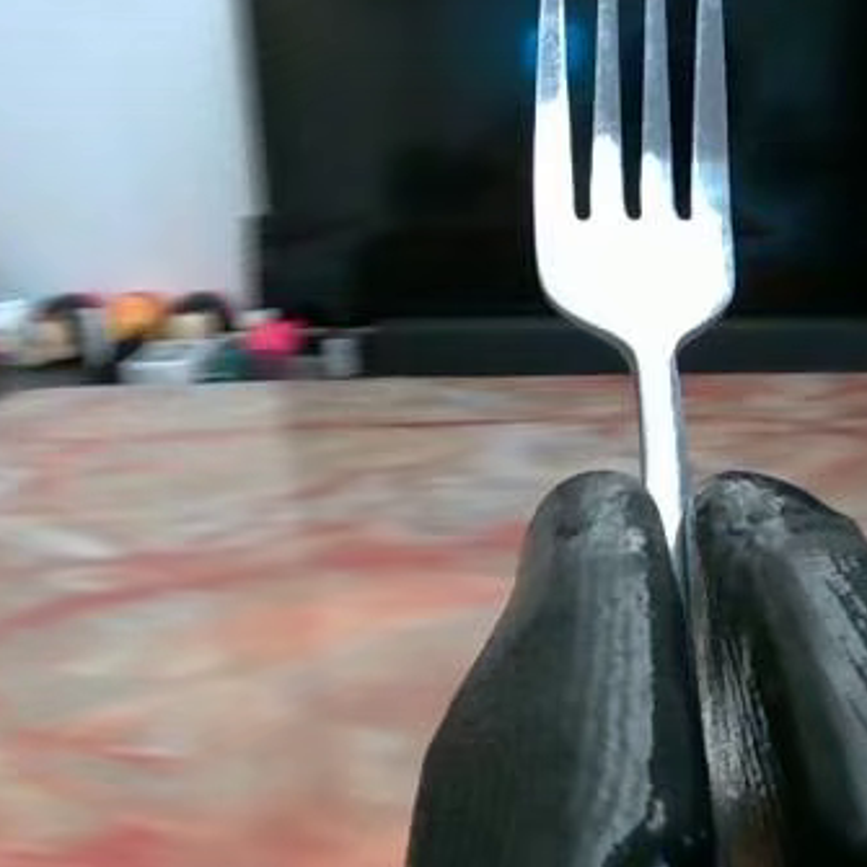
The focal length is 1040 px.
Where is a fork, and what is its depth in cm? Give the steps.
Position in the image: (645, 280)
Edges: (539, 259), (730, 251)
Size in pixels = √((730 − 539)² + (259 − 251)²) = 191 px
Physical size ≈ 2.2 cm
Depth = focal length × physical size ÷ size in pixels = 1040 × 2.2 ÷ 191 = 12.0 cm
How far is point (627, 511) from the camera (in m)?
0.09
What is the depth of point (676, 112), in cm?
13.4
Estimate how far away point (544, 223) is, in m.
0.12
